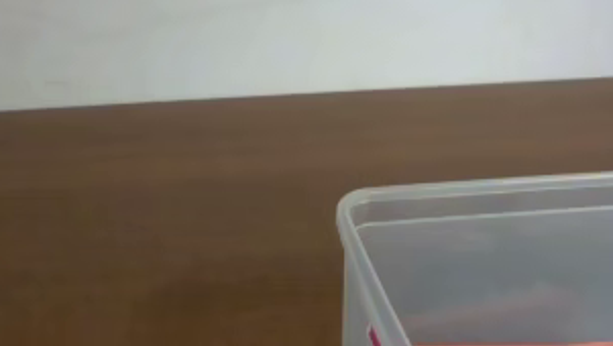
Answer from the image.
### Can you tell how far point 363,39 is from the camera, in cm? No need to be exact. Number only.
64

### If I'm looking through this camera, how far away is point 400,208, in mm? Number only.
291

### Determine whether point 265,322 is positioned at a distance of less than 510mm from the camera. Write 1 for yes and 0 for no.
1

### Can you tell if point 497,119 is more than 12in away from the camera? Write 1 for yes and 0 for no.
1

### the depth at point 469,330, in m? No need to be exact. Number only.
0.34

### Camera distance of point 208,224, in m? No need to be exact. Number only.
0.44

